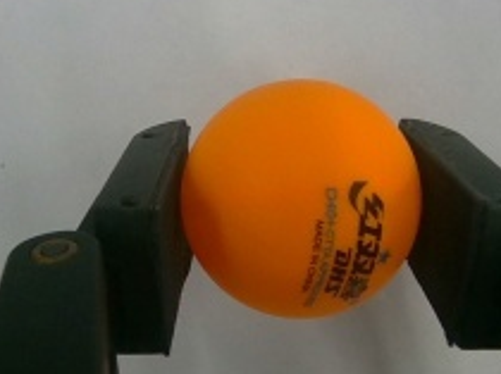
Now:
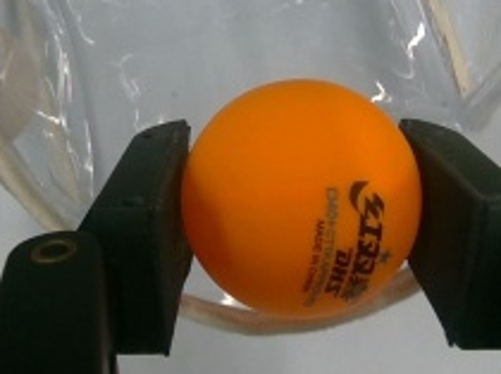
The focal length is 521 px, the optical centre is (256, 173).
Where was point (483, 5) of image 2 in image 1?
out of view
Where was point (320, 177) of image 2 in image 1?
moved
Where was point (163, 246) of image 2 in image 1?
on the gripper
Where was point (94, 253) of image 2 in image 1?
on the gripper
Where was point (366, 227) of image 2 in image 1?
moved
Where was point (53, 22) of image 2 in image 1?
out of view
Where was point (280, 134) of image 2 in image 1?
moved
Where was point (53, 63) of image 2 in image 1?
out of view
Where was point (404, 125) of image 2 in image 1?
on the gripper
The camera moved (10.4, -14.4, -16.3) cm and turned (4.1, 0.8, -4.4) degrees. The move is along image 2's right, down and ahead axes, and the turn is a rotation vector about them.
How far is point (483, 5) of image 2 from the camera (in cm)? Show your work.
Match in image 1: out of view, so can't triangulate
Depth ≈ 30.7 cm
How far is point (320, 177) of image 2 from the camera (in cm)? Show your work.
Match in image 1: it moved, so can't triangulate
Depth ≈ 8.4 cm
